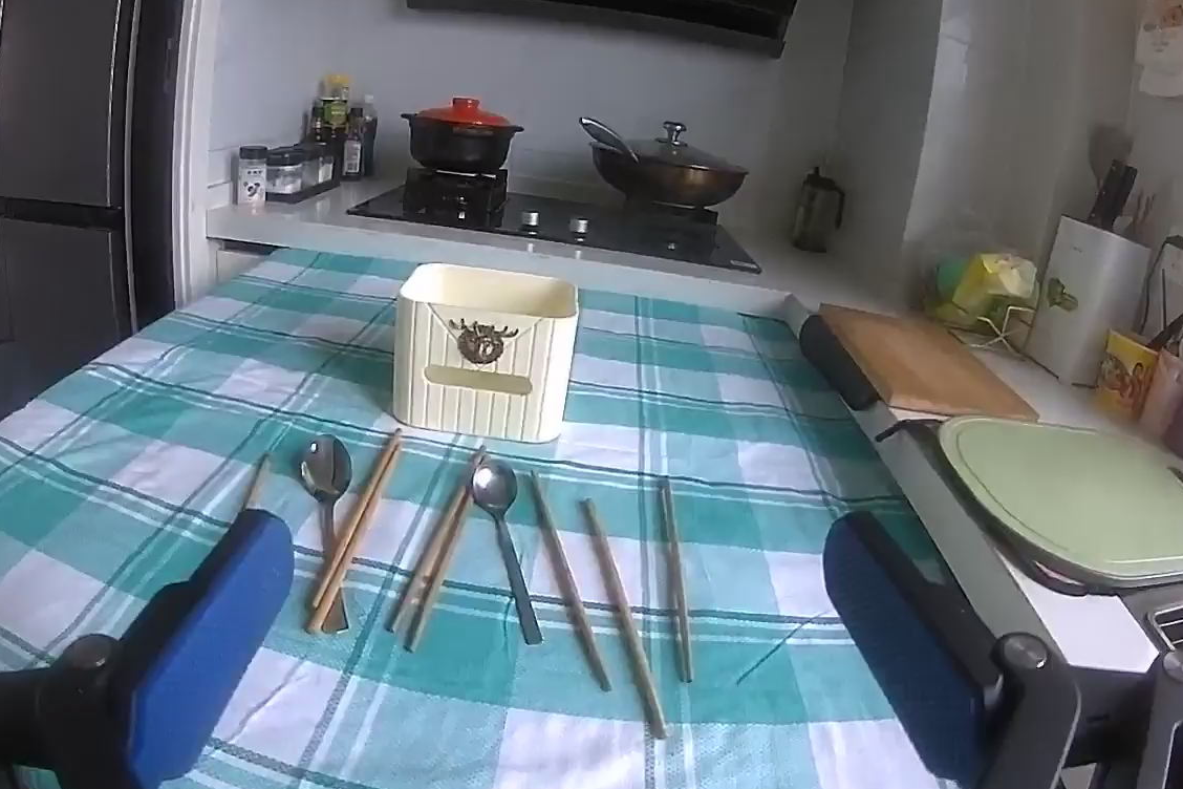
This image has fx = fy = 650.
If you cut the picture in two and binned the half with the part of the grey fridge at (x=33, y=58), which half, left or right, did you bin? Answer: left
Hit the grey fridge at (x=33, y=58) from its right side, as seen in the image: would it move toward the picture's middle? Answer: no
